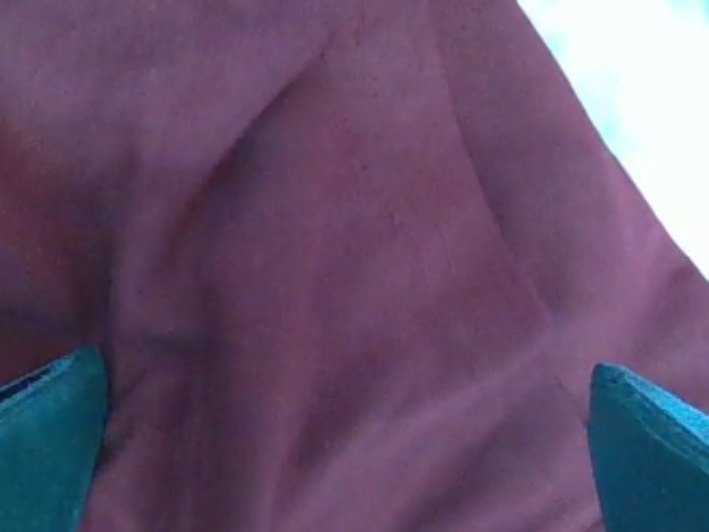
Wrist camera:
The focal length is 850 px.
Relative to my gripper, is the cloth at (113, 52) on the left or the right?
left
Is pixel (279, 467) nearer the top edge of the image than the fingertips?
no
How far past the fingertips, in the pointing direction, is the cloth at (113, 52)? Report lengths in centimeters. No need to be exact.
~3 centimeters
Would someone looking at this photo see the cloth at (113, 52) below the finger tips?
no
